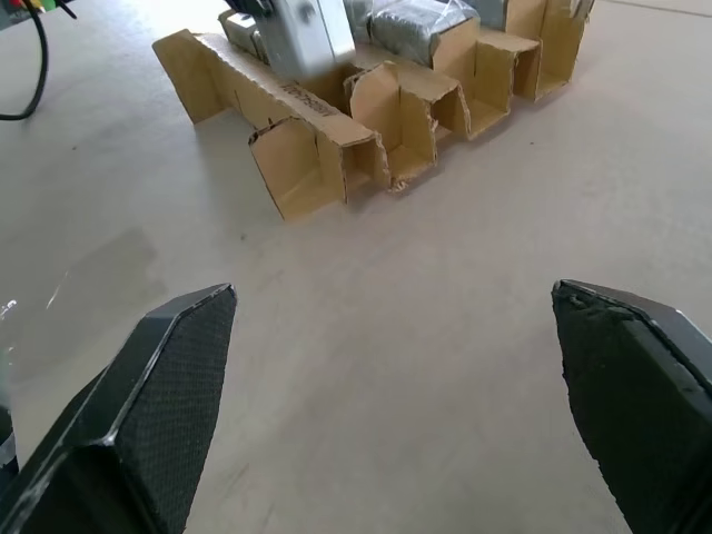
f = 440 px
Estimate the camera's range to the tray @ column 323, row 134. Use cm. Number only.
17.9

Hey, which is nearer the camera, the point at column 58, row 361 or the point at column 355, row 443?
point at column 355, row 443

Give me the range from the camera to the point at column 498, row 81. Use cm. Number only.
20.9

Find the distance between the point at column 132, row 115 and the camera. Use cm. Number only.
30.1

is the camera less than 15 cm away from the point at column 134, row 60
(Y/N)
N

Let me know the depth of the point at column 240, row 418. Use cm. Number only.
13.8

